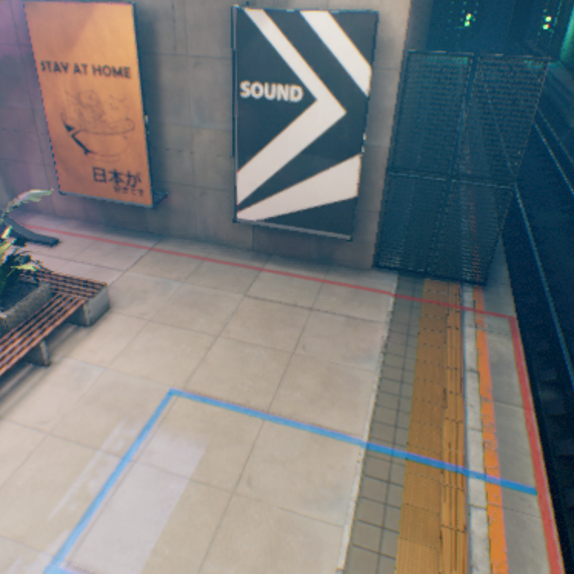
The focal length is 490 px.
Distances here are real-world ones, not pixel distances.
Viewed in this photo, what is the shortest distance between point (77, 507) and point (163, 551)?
1346 millimetres

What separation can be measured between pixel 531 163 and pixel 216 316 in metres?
19.3

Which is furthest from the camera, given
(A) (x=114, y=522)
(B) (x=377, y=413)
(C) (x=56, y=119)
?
(C) (x=56, y=119)

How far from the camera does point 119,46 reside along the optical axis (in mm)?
9742

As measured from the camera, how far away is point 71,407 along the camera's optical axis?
787 cm

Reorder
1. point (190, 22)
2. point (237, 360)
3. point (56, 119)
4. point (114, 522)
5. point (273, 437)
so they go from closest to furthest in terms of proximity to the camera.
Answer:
point (114, 522)
point (273, 437)
point (237, 360)
point (190, 22)
point (56, 119)

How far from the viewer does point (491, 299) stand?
36.6 feet

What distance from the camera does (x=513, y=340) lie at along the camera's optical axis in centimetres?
994

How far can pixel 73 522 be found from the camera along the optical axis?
630 centimetres

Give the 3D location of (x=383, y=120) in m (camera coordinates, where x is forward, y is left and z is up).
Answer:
(9.96, -1.95, 3.41)

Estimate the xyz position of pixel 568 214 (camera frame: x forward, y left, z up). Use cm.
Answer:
(1831, -1013, 269)

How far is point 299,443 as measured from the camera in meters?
7.53

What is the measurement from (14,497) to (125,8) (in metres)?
8.79

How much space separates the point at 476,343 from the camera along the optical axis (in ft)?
32.2

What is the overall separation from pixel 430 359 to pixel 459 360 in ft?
1.71

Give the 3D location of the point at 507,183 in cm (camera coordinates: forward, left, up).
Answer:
(1009, -441, 211)

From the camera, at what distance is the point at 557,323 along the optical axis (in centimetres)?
1196

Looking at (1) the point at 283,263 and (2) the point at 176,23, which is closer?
(2) the point at 176,23

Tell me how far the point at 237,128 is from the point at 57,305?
500cm

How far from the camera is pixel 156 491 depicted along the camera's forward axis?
265 inches

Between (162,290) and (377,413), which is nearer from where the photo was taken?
(377,413)

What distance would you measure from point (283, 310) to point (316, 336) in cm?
104
